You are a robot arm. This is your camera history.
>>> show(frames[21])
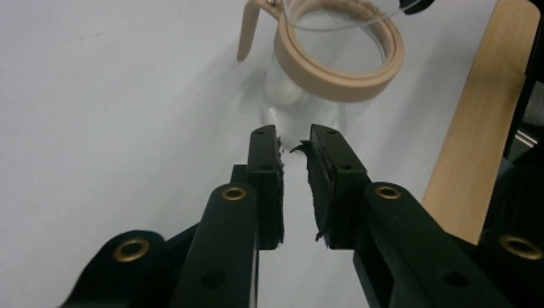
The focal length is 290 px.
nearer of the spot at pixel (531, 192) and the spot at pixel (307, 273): the spot at pixel (307, 273)
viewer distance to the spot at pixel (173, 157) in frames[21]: 0.219 meters
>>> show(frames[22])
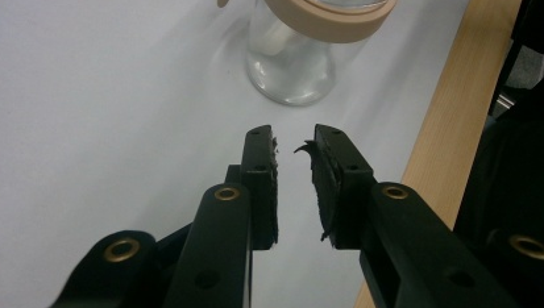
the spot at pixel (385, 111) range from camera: 0.247 meters
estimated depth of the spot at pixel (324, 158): 0.095 meters
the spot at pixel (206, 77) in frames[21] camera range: 0.256 meters
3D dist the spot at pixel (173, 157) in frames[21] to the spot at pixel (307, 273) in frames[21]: 0.131 meters
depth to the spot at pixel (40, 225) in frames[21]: 0.185 meters
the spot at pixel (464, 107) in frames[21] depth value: 0.297 meters
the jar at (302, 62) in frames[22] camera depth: 0.192 meters
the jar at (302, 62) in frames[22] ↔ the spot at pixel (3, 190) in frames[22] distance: 0.199 meters
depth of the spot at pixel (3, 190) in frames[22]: 0.169 meters
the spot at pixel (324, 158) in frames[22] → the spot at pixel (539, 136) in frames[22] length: 0.319 meters
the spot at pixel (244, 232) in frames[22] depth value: 0.063 meters
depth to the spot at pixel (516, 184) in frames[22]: 0.270 meters
